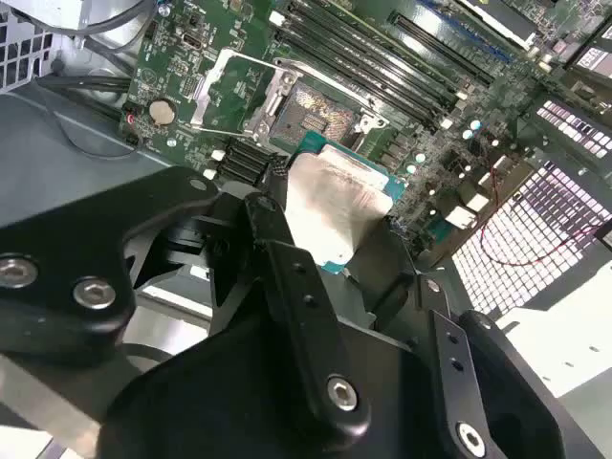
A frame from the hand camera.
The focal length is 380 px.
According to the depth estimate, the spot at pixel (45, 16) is 0.199 m from the camera.
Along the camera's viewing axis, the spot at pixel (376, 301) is 0.126 m out.
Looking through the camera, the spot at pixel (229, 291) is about 0.103 m away.
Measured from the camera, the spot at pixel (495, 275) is 0.287 m away.
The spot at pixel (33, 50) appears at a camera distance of 0.270 m.
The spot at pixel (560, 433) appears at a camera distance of 0.083 m.
